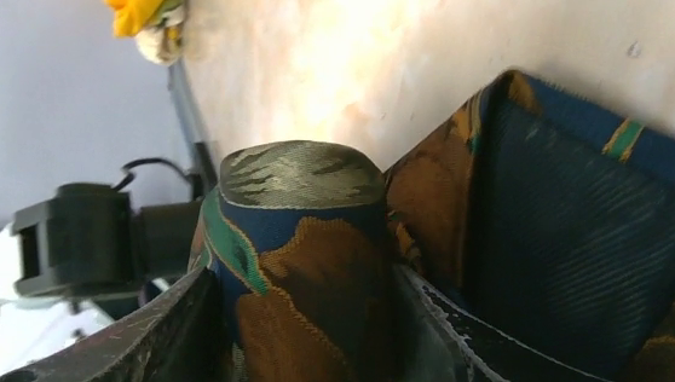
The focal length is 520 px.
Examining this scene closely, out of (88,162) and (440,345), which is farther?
(88,162)

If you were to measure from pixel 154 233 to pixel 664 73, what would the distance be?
0.38 meters

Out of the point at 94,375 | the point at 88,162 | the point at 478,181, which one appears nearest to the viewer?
the point at 94,375

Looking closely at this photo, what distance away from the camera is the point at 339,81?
0.21 metres

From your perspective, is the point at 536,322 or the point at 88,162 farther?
the point at 88,162

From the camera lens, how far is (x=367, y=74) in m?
0.19

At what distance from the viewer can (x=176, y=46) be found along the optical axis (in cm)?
57.3

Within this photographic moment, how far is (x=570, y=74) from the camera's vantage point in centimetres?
10.9

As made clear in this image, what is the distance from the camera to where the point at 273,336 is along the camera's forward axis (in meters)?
0.12

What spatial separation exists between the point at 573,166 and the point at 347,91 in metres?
0.12

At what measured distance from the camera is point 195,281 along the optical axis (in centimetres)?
12.4

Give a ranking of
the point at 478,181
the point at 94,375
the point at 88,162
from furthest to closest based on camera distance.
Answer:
the point at 88,162, the point at 478,181, the point at 94,375

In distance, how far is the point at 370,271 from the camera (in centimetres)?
12.5

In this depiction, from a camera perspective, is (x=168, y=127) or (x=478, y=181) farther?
(x=168, y=127)

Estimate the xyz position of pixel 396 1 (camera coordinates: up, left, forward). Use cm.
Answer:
(6.0, -1.8, 16.7)

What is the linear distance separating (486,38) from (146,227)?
34.0cm

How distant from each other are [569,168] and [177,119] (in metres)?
0.62

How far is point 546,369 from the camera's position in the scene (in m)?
0.08

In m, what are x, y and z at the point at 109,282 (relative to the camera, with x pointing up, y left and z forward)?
(-0.067, 0.167, 0.374)

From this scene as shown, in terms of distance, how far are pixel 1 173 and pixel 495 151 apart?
0.72 m

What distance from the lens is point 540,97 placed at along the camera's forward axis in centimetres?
10.7

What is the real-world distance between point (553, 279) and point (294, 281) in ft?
0.18

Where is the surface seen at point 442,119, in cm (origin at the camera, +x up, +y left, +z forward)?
(2.0, -3.0, 15.0)
